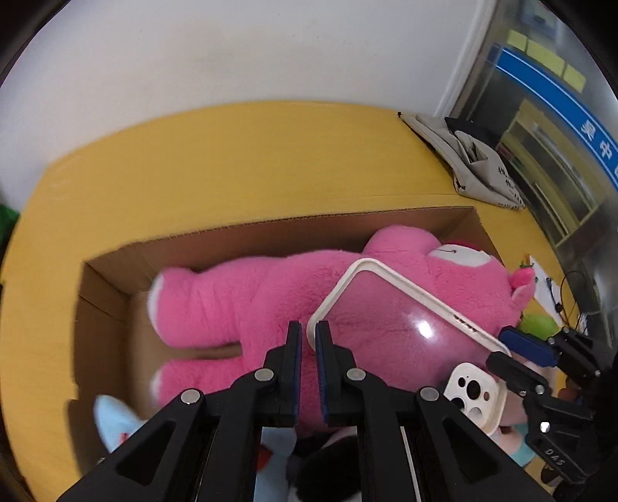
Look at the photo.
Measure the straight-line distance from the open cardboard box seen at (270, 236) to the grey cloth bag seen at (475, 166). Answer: Around 19.9 inches, point to point.
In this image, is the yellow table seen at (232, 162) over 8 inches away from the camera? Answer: yep
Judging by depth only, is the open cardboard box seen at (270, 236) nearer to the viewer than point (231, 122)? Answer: yep
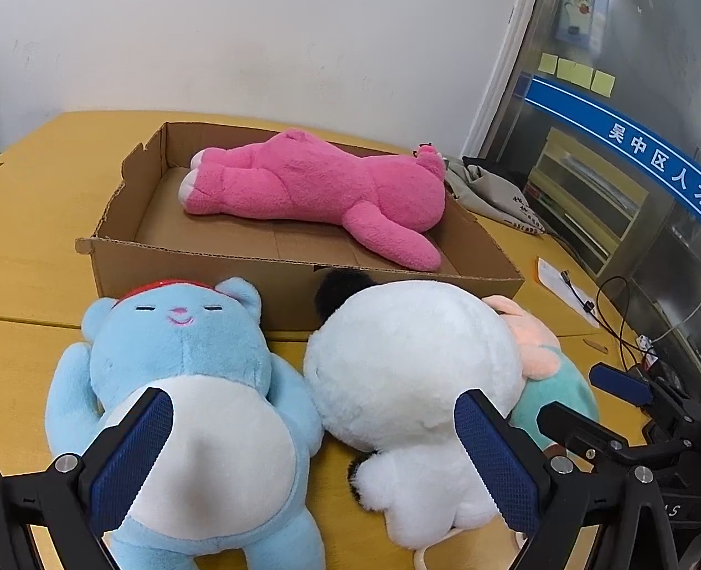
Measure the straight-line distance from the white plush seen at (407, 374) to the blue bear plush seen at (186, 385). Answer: Around 4.6 inches, point to point.
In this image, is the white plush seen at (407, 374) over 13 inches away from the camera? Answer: nope
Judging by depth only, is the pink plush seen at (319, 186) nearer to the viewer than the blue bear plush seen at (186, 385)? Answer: nope
